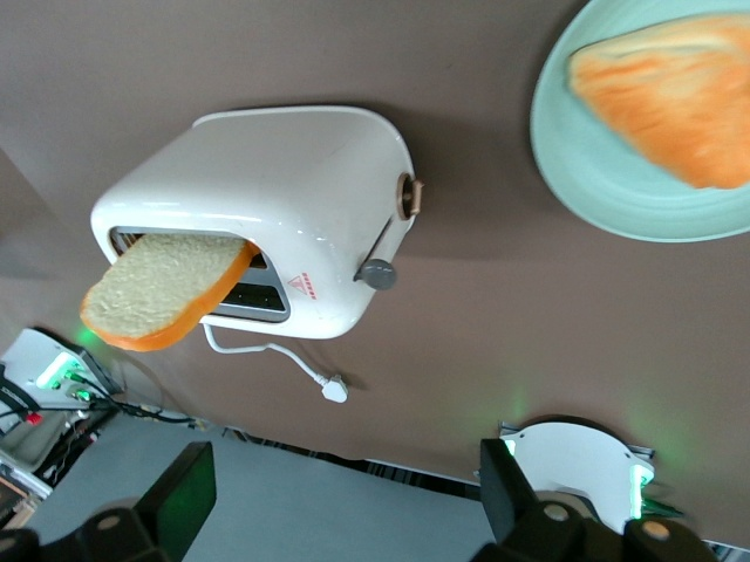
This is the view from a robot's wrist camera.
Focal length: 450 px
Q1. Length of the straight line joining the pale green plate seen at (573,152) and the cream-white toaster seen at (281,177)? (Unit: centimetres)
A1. 21.8 centimetres

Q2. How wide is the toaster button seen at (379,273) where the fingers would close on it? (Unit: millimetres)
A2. 24 millimetres

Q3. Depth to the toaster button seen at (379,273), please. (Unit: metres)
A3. 0.296 metres

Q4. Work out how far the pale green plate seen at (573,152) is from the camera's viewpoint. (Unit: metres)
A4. 0.341 metres

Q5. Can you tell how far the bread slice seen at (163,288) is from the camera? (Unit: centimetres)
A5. 30.0 centimetres

